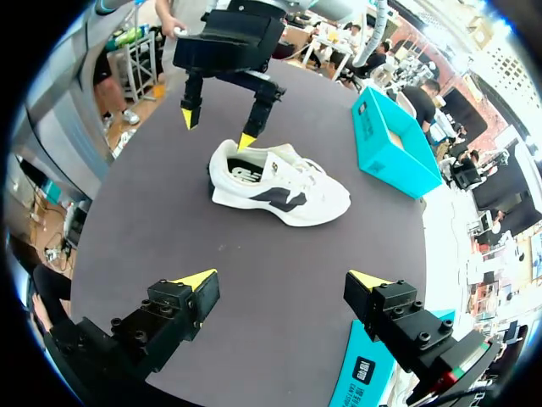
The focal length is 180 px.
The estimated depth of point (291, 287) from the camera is 31.2 cm.
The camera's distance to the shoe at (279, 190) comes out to 28.8 cm.
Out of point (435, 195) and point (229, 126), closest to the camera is point (229, 126).
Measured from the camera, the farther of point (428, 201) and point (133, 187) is point (428, 201).
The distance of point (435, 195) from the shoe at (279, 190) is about 168.1 cm.
